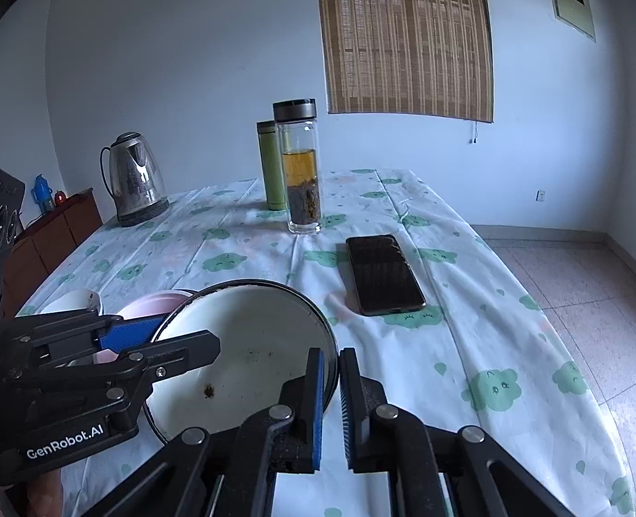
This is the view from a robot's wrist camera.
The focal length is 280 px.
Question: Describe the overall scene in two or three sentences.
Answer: A table covered with a white cloth printed with green clouds stands in a room with pale walls and a tiled floor. On it are a metal kettle, a green flask, a clear bottle of amber liquid, a black phone and some bowls or dishes. Black gripper parts reach in from the bottom and left, and a woven blind hangs on the far wall.

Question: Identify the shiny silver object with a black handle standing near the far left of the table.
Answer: It is a metal kettle.

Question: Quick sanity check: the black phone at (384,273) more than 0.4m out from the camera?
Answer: No.

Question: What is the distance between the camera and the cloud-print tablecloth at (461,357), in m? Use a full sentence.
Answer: The photo places the cloud-print tablecloth at (461,357) at a depth of 0.228m.

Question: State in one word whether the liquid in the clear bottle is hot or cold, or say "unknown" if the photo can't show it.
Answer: Unknown

